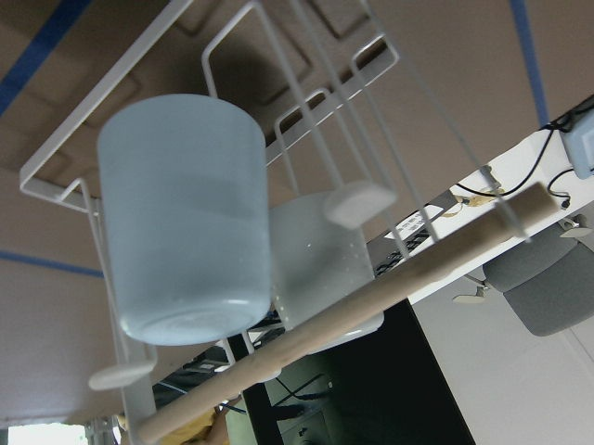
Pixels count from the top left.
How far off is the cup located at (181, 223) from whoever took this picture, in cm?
Close to 15.7 cm.
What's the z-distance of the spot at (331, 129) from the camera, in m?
Depth: 0.344 m.
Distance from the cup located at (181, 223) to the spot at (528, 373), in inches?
Looks like 92.3 in.
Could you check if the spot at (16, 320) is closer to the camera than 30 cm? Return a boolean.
false
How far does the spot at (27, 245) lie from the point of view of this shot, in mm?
The spot at (27, 245) sits about 333 mm away.
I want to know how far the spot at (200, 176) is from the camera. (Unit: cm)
Around 16.3 cm.
